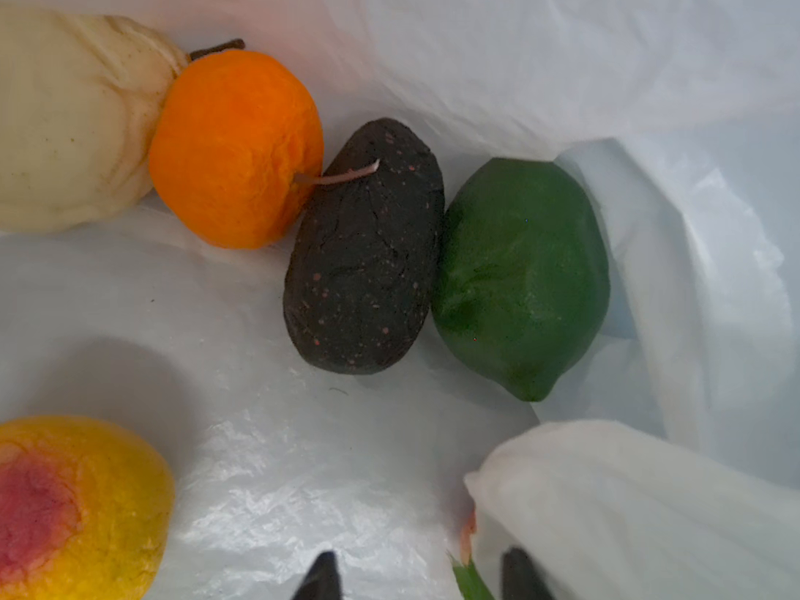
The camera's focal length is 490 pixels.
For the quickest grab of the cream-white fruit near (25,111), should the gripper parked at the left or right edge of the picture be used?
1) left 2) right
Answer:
1)
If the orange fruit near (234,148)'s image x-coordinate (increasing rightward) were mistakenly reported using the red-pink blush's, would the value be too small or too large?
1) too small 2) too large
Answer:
1)
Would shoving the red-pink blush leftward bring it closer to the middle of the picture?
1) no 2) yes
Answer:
1)
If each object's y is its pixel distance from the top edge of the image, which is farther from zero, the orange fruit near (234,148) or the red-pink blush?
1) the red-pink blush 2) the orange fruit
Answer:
1)
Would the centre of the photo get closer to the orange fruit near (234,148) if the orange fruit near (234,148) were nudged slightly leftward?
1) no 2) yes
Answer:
1)
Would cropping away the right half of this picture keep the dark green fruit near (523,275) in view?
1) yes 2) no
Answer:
2)
